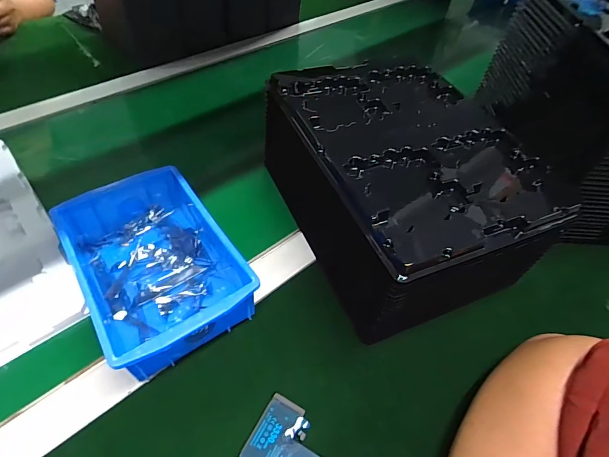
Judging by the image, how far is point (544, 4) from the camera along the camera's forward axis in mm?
475

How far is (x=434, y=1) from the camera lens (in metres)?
1.08

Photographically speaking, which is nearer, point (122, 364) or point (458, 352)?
point (122, 364)

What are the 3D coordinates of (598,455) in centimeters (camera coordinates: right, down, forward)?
(17.9, 13.8, 22.6)

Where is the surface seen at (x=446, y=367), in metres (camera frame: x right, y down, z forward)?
(0.150, 0.147, 0.393)

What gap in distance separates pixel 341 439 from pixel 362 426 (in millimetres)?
24

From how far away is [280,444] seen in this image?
304mm

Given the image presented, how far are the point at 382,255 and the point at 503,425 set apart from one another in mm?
152

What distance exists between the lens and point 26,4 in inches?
32.58

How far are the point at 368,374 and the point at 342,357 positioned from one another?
0.03 metres

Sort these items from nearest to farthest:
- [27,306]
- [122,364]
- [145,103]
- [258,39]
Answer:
[122,364], [27,306], [145,103], [258,39]

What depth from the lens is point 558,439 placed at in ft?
0.82

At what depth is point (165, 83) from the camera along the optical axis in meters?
0.64

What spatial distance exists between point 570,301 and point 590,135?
223mm

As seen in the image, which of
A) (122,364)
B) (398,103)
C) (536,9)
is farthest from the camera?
(536,9)

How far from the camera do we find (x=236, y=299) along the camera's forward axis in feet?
1.03

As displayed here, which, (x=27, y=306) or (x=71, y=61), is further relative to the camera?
(x=71, y=61)

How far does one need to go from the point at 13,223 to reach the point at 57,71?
1.254 feet

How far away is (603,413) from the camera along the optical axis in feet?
0.78

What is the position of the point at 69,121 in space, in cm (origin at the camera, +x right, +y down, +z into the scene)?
(-35.3, -16.1, 55.7)

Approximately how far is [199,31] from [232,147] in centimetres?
33.2

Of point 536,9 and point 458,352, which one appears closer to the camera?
point 458,352

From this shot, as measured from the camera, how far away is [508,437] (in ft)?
0.88
